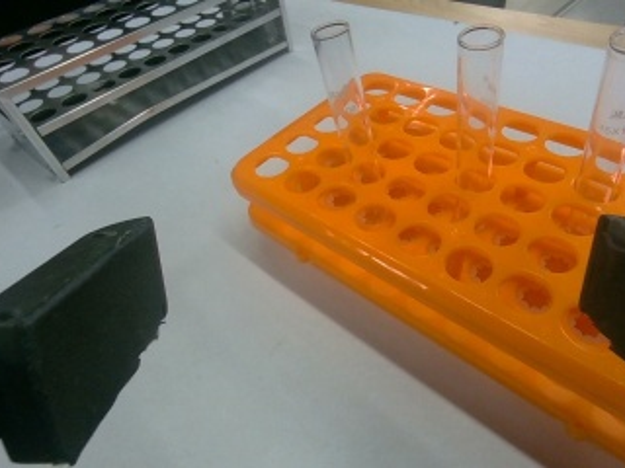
Q1. Depth of the orange rack @ 473,242 from the viewer (m)?
A1. 0.162

Q2. Can you tell me whether the spot at 168,264 or the spot at 71,367 is closer to the camera?
A2. spot at 71,367

Q3. Camera-to-spot at 614,147 range (m)?
A3. 0.145

